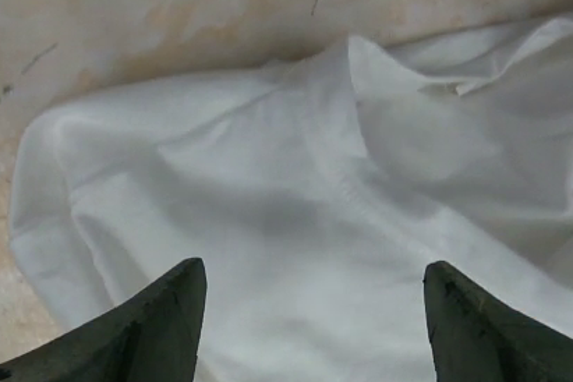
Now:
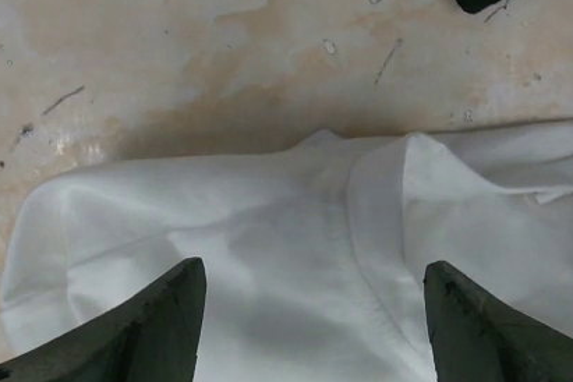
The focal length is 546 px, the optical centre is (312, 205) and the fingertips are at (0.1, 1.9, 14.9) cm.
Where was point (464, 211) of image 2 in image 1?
[402, 107]
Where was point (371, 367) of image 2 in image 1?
[346, 232]
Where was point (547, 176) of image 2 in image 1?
[462, 71]
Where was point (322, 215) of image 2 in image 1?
[289, 104]
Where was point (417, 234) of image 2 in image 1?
[368, 124]
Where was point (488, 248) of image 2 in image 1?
[426, 135]
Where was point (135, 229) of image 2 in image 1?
[126, 148]
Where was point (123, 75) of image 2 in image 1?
[91, 30]
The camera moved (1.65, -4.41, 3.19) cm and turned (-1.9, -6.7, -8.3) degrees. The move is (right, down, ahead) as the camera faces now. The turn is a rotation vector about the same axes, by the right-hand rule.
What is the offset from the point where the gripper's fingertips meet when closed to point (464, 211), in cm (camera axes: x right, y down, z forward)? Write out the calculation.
In image 1: (402, 107)
Lens distortion: small
With the camera's turn undone = (402, 107) rotated by (1.9, 6.7, 8.3) degrees = (485, 104)
Disparity in y = 104 − 211 = -107 px
Pixels from centre = 104 − 205 = -101 px
Depth = (focal length × move down − pixels from centre × move ahead) ÷ disparity = (546 × (-4.41) − (-101) × 3.19) ÷ (-107) = (-2407.86 − (-322.19)) ÷ (-107) = -2085.67 ÷ (-107) = 19.5 cm
Right of the camera = (x − centre x) × depth ÷ focal length = (464 − 312) × 19.5 ÷ 546 = 5.4 cm
Down from the camera = (y − centre y) × depth ÷ focal length = (211 − 205) × 19.5 ÷ 546 = 0.2 cm
Offset = (right, down, depth) − fingertips = (5.4, 0.2, 19.5) − (0.1, 1.9, 14.9) = (5.3, -1.7, 4.6) cm
Between the fingers? no
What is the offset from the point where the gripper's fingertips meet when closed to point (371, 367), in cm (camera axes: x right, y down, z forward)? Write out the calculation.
In image 1: (346, 232)
Lens distortion: small
With the camera's turn undone = (346, 232) rotated by (1.9, 6.7, 8.3) degrees = (408, 224)
Disparity in y = 224 − 367 = -143 px
Pixels from centre = 224 − 205 = 19 px
Depth = (focal length × move down − pixels from centre × move ahead) ÷ disparity = (546 × (-4.41) − 19 × 3.19) ÷ (-143) = (-2407.86 − 60.61) ÷ (-143) = -2468.47 ÷ (-143) = 17.3 cm
Right of the camera = (x − centre x) × depth ÷ focal length = (371 − 312) × 17.3 ÷ 546 = 1.9 cm
Down from the camera = (y − centre y) × depth ÷ focal length = (367 − 205) × 17.3 ÷ 546 = 5.1 cm
Offset = (right, down, depth) − fingertips = (1.9, 5.1, 17.3) − (0.1, 1.9, 14.9) = (1.8, 3.2, 2.4) cm
Between the fingers? no
